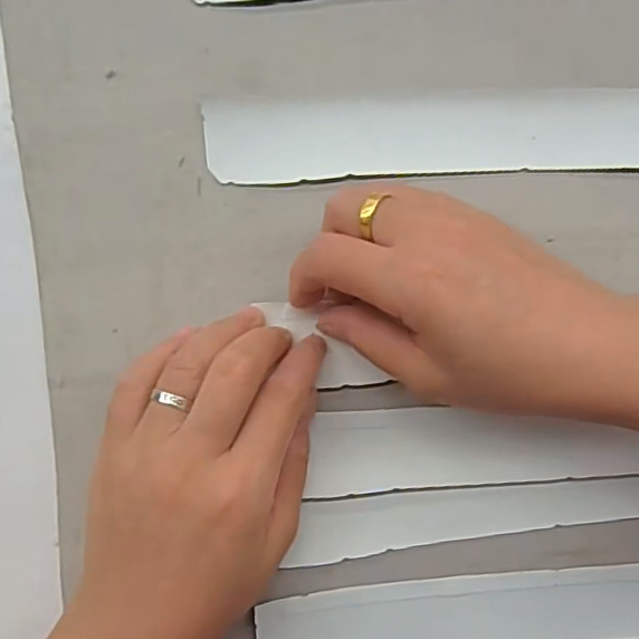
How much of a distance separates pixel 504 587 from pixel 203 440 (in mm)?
154

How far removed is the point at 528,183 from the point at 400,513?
15.2 cm

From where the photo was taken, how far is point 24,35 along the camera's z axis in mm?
267

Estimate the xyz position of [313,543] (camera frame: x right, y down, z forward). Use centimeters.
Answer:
(-0.2, 9.3, 26.4)

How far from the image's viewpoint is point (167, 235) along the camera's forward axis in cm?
27.0

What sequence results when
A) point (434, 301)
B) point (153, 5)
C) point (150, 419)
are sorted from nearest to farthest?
point (434, 301)
point (150, 419)
point (153, 5)

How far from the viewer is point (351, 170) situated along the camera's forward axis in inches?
10.67

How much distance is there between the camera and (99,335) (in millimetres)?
270

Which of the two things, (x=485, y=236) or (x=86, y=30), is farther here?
(x=86, y=30)

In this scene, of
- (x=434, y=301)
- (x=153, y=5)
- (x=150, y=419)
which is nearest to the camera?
(x=434, y=301)

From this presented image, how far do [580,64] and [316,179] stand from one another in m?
0.125

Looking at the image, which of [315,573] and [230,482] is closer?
[230,482]

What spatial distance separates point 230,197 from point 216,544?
138 millimetres

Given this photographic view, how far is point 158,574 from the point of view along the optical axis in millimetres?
220

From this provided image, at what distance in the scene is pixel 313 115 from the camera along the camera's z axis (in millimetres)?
271

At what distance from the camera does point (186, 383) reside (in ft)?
0.758

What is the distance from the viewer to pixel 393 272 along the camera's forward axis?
0.214m

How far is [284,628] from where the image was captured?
27.0 cm

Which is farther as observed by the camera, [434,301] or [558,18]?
[558,18]

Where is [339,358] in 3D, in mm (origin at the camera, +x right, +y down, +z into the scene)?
(9, 17, 272)

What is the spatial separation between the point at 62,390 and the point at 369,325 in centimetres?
12.9

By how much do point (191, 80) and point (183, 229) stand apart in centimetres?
6.0

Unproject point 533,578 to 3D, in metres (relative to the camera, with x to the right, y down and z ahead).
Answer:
(0.097, 0.117, 0.276)
